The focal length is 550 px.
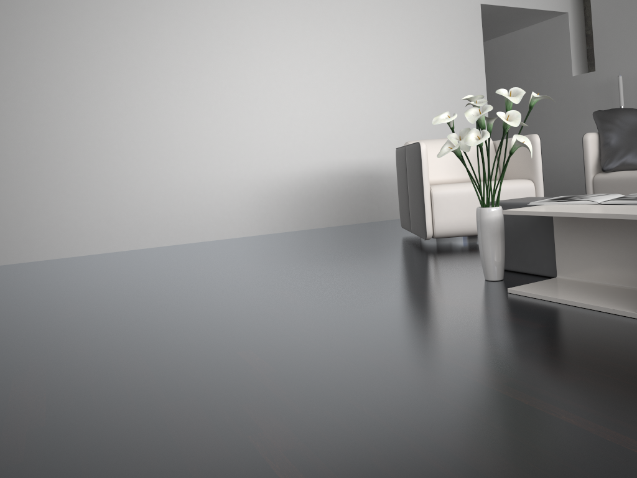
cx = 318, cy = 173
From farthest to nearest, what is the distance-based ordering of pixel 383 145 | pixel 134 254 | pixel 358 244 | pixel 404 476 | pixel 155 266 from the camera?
pixel 383 145, pixel 134 254, pixel 358 244, pixel 155 266, pixel 404 476

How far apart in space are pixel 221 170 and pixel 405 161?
1.69m

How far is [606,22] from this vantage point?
624 cm

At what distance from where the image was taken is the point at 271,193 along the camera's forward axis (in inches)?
193

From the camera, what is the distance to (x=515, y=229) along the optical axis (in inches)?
96.1

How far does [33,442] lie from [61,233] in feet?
11.0

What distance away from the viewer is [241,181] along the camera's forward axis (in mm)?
4785

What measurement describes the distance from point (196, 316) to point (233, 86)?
9.96 ft

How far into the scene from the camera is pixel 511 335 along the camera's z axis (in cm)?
157

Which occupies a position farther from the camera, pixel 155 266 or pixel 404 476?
pixel 155 266

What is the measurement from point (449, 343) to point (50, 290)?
2149 millimetres

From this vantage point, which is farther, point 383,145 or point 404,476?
point 383,145

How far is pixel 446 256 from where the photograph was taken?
3033 millimetres

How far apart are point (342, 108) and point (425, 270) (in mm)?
2833

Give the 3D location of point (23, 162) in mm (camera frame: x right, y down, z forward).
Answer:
(-2183, -77, 4051)

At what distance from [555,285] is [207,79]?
11.2 ft

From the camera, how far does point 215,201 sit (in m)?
4.68

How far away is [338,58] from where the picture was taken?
525 cm

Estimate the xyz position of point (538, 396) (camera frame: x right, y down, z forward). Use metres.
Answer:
(0.46, 0.47, 1.16)

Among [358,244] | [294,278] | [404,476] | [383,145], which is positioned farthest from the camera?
[383,145]

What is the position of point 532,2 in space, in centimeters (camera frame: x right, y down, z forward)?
(250, -200, 642)

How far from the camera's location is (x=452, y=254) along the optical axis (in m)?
3.08
